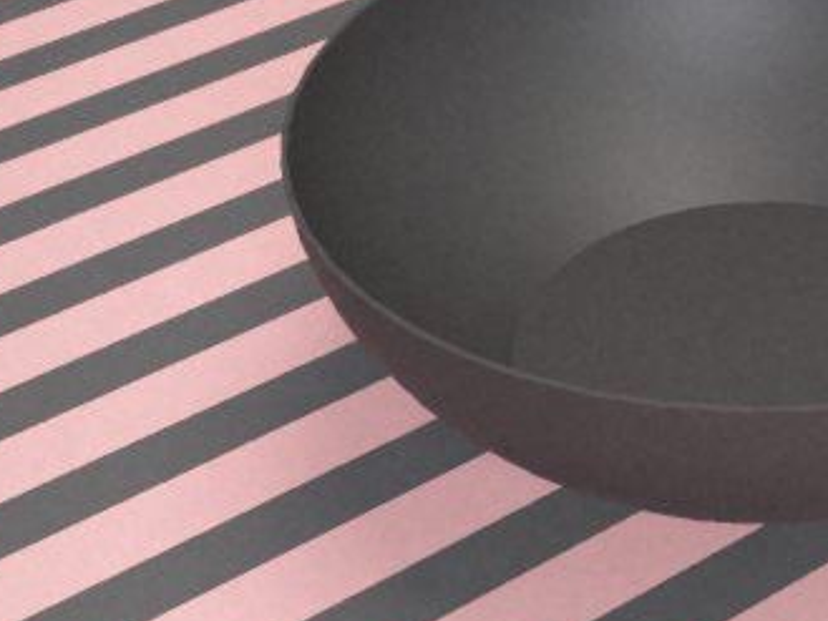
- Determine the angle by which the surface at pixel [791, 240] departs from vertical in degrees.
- About 90°.
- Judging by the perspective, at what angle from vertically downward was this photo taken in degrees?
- About 53°.
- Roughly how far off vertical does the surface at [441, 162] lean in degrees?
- About 39°.
